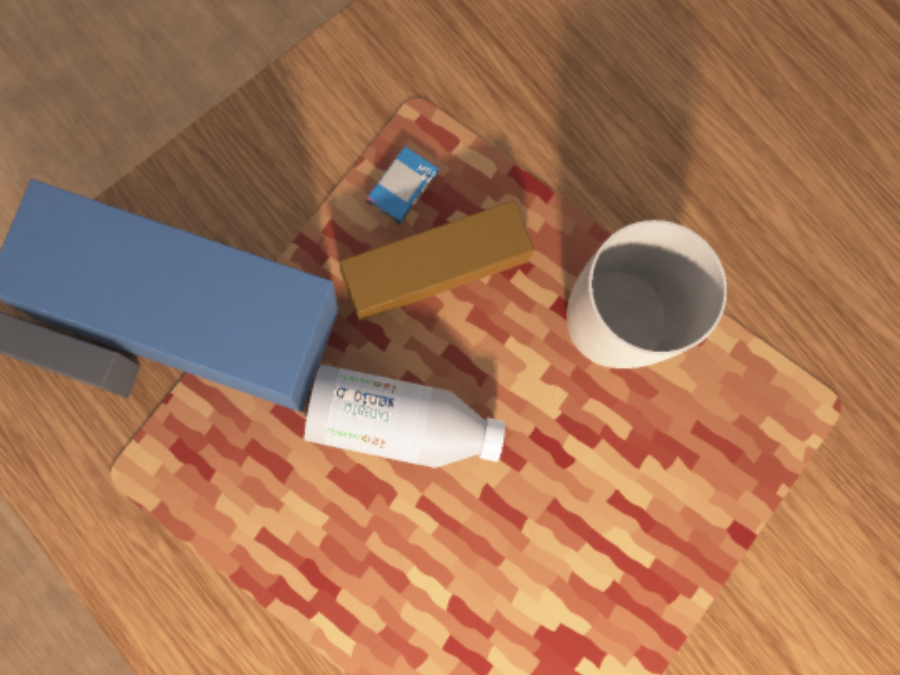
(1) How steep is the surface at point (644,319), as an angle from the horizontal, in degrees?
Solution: 0
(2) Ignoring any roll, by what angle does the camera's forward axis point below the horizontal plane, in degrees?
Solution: 79
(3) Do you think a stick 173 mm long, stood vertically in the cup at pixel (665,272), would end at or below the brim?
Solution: no
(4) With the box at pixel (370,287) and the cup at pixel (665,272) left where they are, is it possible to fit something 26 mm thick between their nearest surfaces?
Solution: yes
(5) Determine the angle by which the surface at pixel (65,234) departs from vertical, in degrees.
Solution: 90
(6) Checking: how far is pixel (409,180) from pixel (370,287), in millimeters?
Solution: 100
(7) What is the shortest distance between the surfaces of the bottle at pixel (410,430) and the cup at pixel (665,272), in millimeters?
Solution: 81
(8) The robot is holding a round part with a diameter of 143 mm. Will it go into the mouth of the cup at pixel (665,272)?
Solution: no
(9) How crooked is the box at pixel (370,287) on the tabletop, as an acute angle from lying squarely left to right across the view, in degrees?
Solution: 21
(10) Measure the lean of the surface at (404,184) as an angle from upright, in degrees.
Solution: 90
